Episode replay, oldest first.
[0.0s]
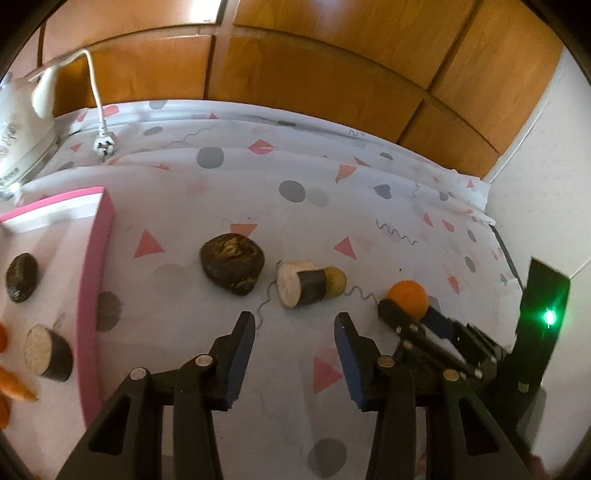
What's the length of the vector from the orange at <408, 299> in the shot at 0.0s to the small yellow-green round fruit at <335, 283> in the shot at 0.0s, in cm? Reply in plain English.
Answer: They're about 6.7cm apart.
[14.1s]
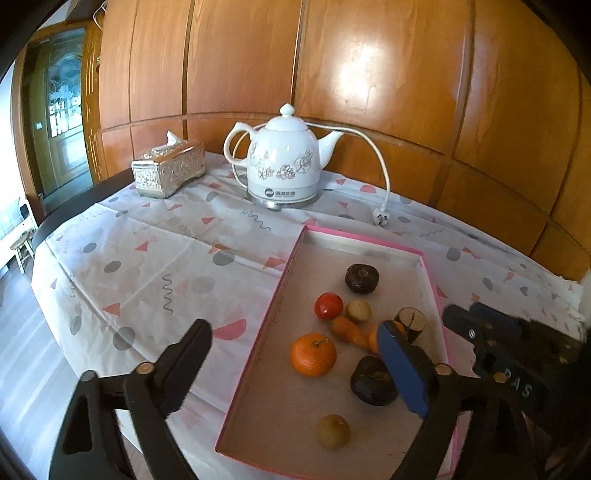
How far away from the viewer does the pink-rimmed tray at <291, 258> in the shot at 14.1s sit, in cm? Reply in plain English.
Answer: It's roughly 27.5cm from the lens.
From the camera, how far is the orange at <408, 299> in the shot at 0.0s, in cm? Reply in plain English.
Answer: Looks like 17.1cm.
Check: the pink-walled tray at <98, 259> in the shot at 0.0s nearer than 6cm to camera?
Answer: No.
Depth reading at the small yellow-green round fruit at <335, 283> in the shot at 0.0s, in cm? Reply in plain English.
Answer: Approximately 16.9cm.
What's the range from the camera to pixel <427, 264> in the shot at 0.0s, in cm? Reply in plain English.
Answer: About 24.9cm.
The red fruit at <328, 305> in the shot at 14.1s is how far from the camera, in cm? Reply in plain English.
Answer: Approximately 22.1cm.
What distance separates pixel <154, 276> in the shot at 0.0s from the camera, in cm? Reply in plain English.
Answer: Looks like 14.4cm.
